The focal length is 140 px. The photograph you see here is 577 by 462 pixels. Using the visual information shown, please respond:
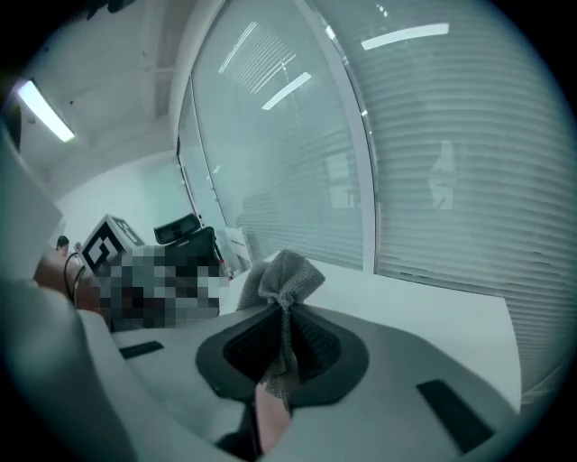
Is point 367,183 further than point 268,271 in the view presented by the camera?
Yes

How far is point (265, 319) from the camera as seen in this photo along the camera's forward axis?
80 millimetres

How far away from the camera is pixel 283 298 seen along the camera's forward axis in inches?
3.90

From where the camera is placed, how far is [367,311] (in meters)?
0.240

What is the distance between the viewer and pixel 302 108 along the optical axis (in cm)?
30.3

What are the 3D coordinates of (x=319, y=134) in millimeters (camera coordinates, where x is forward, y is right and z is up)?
(312, 83, 266)

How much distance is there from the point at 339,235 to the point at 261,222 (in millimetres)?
411

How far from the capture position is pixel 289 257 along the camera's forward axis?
109 mm

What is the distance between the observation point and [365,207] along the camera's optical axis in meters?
0.295

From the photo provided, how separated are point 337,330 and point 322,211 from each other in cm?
38.0

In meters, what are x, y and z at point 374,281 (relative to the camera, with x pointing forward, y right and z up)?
(0.308, 0.224, -0.122)

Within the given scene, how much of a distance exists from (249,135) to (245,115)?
3.65 inches

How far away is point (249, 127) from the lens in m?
0.473

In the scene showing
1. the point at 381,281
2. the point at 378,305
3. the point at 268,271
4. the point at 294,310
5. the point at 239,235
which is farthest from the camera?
the point at 239,235

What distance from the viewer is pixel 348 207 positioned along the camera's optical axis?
34.8cm

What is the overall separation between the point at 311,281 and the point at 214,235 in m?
1.147

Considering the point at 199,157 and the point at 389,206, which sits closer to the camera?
the point at 389,206
